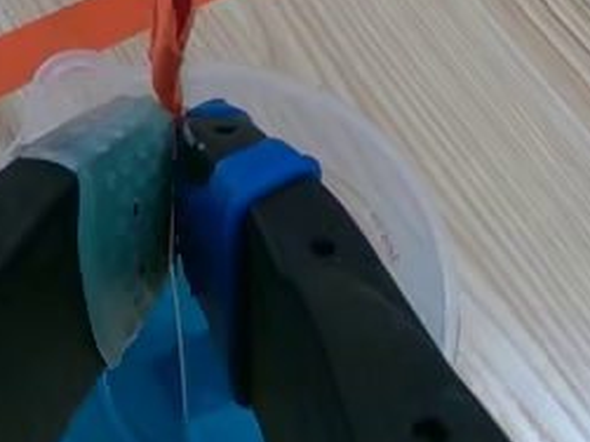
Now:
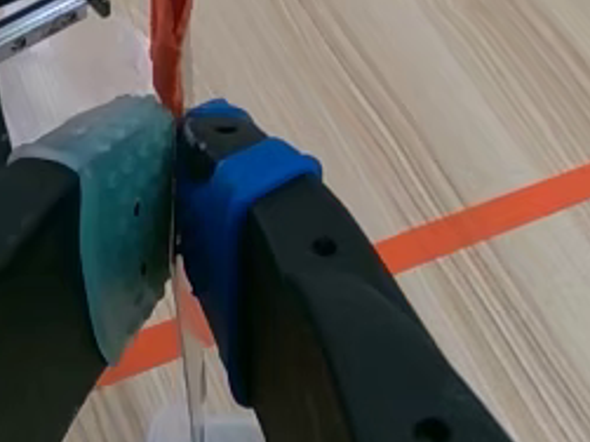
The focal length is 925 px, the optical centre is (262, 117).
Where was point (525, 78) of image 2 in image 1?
out of view
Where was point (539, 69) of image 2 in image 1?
out of view
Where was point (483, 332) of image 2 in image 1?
out of view
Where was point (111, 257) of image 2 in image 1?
on the gripper
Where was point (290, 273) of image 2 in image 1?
on the gripper
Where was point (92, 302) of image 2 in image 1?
on the gripper
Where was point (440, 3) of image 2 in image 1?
out of view
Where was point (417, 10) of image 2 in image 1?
out of view
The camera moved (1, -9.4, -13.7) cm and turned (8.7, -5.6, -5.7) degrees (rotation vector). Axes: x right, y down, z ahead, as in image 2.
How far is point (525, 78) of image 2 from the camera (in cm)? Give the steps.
In image 1: out of view, so can't triangulate
Depth ≈ 56.1 cm
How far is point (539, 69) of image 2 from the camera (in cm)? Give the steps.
In image 1: out of view, so can't triangulate
Depth ≈ 56.7 cm
